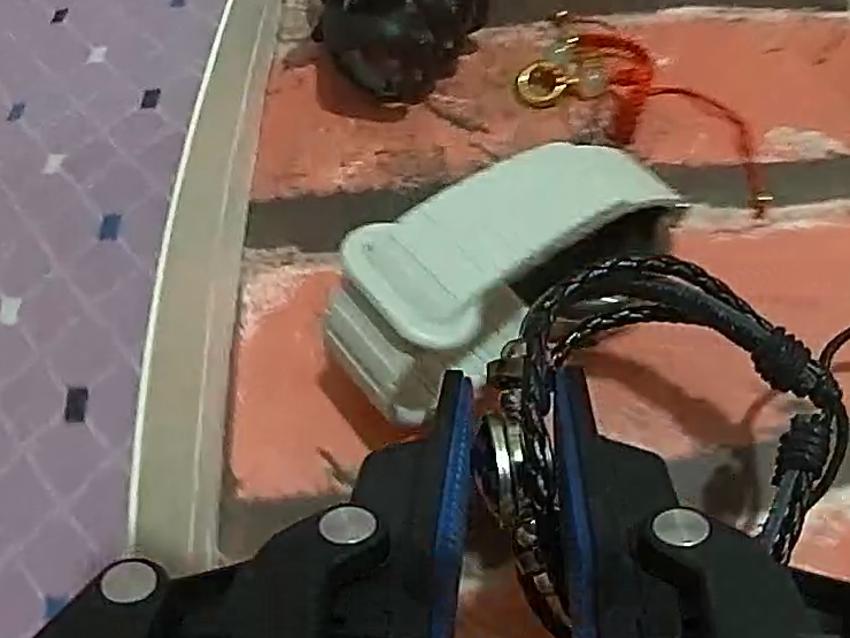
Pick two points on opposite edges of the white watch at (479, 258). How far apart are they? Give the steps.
True size ~ 7.0 cm
Endpoints: (341, 363), (623, 150)
Size in pixels = sqrt((623 - 341)**2 + (363 - 150)**2) = 353 px
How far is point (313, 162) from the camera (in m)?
0.184
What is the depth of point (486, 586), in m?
0.123
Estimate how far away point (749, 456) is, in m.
0.139
